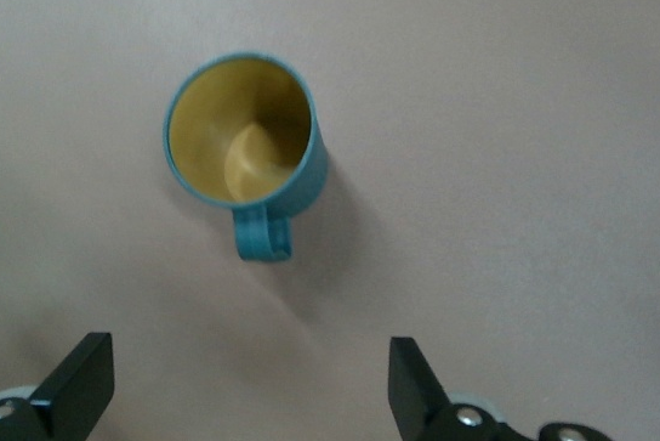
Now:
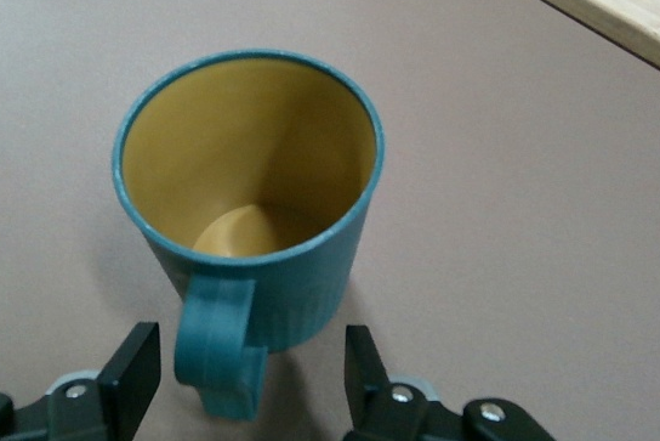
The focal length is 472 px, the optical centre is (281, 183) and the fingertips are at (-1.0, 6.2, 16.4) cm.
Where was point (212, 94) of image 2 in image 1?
[205, 89]
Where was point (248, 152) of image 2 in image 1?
[239, 100]
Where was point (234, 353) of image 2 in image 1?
[266, 243]
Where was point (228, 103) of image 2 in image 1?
[215, 89]
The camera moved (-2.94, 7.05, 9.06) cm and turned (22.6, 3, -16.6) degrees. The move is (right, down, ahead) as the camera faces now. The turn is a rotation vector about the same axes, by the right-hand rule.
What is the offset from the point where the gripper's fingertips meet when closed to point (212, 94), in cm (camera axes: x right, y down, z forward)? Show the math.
Match in image 1: (205, 89)
Lens distortion: small
Corrected for the turn = (205, 89) rotated by (-22.6, -3, 16.6) degrees = (183, 253)
Shift in y = 253 - 94 = 159 px
Pixels from centre = 253 - 183 = 70 px
Depth = (focal length × move down - pixels from centre × move ahead) / shift = (472 × 7.05 - 70 × 9.06) / 159 = (3327.6 - 634.2) / 159 = 2693.4 / 159 = 16.9 cm
Right of the camera = (x - centre x) × depth / focal length = (212 - 281) × 16.9 / 472 = -2.5 cm
Down from the camera = (y - centre y) × depth / focal length = (94 - 183) × 16.9 / 472 = -3.2 cm
Offset = (right, down, depth) - fingertips = (-2.5, -3.2, 16.9) - (-1.0, 6.2, 16.4) = (-1.5, -9.4, 0.5) cm
Between the fingers? no
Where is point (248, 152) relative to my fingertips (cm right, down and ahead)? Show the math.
Match in image 1: (239, 100)
Lens distortion: small
Corrected for the turn = (239, 100) rotated by (-22.6, -3, 16.6) degrees = (212, 274)
Shift in y = 274 - 152 = 122 px
Pixels from centre = 274 - 183 = 91 px
Depth = (focal length × move down - pixels from centre × move ahead) / shift = (472 × 7.05 - 91 × 9.06) / 122 = (3327.6 - 824.46) / 122 = 2503.14 / 122 = 20.5 cm
Right of the camera = (x - centre x) × depth / focal length = (248 - 281) × 20.5 / 472 = -1.4 cm
Down from the camera = (y - centre y) × depth / focal length = (152 - 183) × 20.5 / 472 = -1.3 cm
Offset = (right, down, depth) - fingertips = (-1.4, -1.3, 20.5) - (-1.0, 6.2, 16.4) = (-0.4, -7.5, 4.1) cm
Between the fingers? no
